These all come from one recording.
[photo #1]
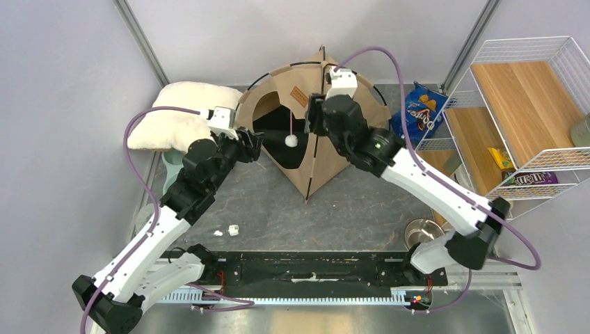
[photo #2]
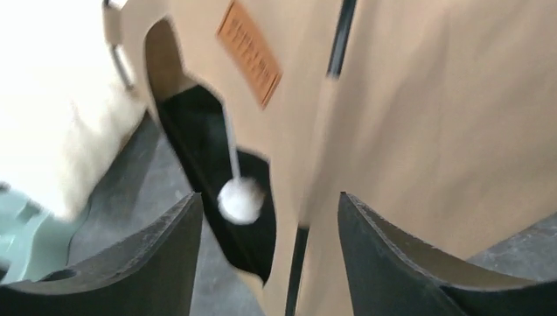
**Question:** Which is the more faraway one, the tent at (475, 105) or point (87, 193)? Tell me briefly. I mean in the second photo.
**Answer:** Probably point (87, 193).

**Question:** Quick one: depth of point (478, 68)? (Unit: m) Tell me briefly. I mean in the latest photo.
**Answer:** Estimated at 0.215 metres.

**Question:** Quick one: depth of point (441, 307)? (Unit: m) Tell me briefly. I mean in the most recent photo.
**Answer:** I'd estimate 0.061 metres.

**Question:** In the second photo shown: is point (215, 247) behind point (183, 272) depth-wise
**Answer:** yes

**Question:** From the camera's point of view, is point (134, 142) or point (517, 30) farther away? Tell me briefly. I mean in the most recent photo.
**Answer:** Probably point (134, 142).

